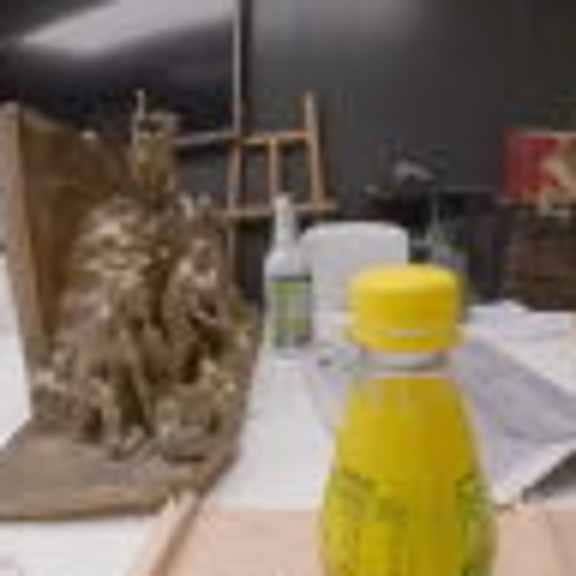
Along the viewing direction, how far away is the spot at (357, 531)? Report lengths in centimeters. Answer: ~14.1 cm.
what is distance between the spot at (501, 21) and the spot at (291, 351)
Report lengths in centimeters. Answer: ~219.2 cm.
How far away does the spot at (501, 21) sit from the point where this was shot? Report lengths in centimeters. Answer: ~214.0 cm.
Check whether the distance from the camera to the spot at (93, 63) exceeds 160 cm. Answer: Yes.
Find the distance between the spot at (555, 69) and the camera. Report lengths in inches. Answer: ~84.2 in.
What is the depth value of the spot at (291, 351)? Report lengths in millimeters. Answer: ~751 mm.
